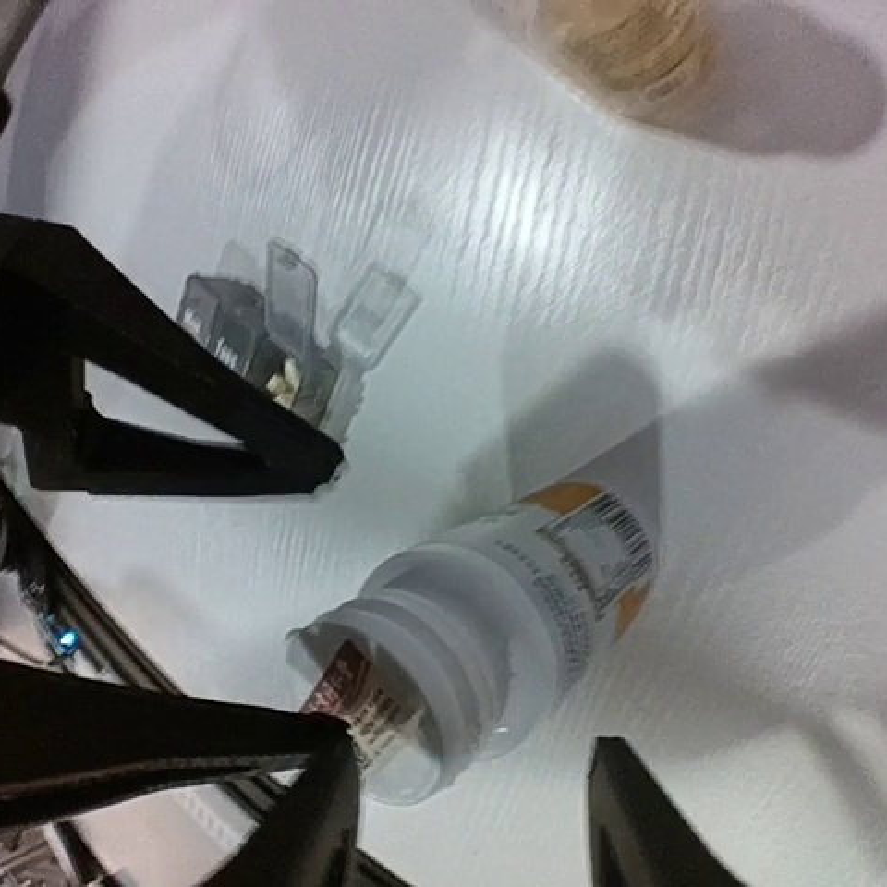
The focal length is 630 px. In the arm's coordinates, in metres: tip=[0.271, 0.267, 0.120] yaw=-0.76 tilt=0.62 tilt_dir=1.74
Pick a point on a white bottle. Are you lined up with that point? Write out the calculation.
White bottle: pixel (477, 627)
Where the gripper would land if it went straight down: (558, 687)
Error right in the image: about -0.011 m
Error up in the image: about 0.016 m
Image right, in the arm's axes = (cos(yaw), sin(yaw)) = (cos(-0.76), sin(-0.76)) = (0.725, -0.689)
Image up, in the arm's axes = (-sin(yaw), cos(yaw)) = (0.689, 0.725)
Move = error right * image right + error up * image up = -0.011 * (0.725, -0.689) + 0.016 * (0.689, 0.725) = (0.003, 0.019) m
New position = tip + move = (0.271, 0.267) + (0.003, 0.019) = (0.274, 0.286) m
Length of the move = sqrt(0.003^2 + 0.019^2) = 0.019 m
Lined up (within 0.02 m)? 0.019 < 0.02, so yes
